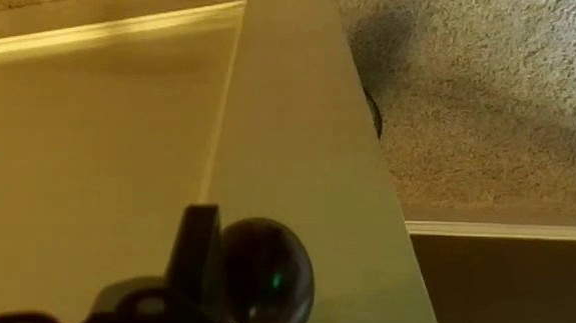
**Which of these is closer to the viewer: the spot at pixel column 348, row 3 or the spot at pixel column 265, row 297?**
The spot at pixel column 265, row 297.

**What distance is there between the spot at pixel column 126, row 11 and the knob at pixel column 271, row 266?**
82.8 centimetres.

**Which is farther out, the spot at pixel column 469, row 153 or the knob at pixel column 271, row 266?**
The spot at pixel column 469, row 153.

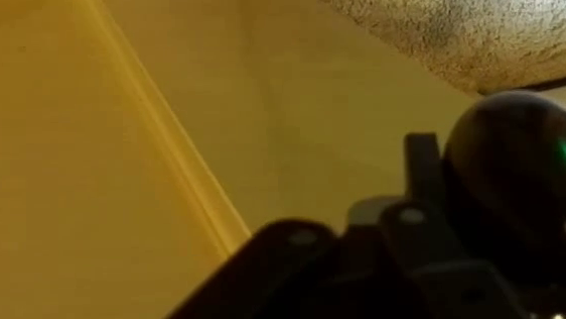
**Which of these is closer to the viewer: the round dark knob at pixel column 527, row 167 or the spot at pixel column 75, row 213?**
The round dark knob at pixel column 527, row 167.

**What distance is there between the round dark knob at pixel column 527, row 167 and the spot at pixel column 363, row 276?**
4.2 centimetres.

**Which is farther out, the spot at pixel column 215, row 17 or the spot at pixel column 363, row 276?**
The spot at pixel column 215, row 17.

